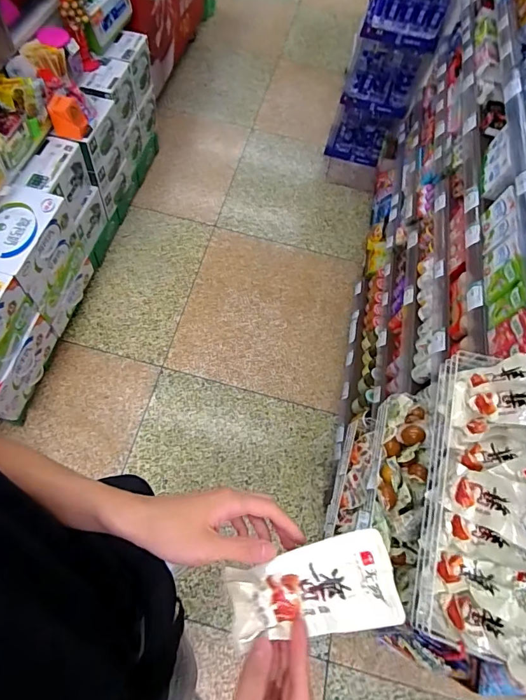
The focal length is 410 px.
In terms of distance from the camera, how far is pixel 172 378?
1680 mm

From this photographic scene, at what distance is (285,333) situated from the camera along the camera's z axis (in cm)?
183.4

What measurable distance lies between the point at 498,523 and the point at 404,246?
124.0 cm

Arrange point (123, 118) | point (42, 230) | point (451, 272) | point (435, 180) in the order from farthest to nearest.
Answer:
point (123, 118) → point (435, 180) → point (42, 230) → point (451, 272)

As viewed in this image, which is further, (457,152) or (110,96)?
(110,96)

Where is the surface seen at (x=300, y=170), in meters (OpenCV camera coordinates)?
(0.202, -0.995, 2.199)

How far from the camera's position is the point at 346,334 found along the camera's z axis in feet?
6.106

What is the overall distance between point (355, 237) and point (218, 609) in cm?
170.6

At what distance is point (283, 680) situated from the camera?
1.231 feet

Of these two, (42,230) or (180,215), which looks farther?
(180,215)

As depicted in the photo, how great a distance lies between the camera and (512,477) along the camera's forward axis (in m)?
0.575

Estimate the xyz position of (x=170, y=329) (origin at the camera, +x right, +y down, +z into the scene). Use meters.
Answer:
(-0.409, -0.095, 1.755)

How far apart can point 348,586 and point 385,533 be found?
0.422 m

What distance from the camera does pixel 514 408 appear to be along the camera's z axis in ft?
1.948

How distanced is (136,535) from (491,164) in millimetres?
1137

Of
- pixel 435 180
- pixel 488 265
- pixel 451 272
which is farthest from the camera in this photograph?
pixel 435 180

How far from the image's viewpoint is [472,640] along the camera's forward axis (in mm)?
534

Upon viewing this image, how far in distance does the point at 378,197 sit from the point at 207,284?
0.932 m

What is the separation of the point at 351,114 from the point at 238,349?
1.386m

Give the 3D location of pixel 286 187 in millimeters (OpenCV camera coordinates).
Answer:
(123, -888, 2160)

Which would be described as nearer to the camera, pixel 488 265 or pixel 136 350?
pixel 488 265

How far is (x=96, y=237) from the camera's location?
1677 mm

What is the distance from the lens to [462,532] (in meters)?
0.586
